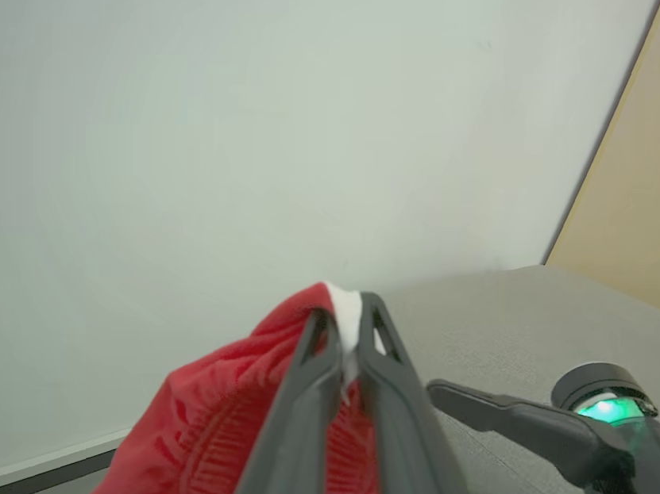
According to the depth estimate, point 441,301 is seventy-six centimetres from the camera.
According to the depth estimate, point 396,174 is eighty-three centimetres from the camera.
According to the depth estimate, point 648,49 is one hundred thirty centimetres from the camera.
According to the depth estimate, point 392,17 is sixty-seven centimetres from the camera.
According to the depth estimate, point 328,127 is sixty-seven centimetres from the camera.
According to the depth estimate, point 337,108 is sixty-seven centimetres from the camera.
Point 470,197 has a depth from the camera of one hundred five centimetres.
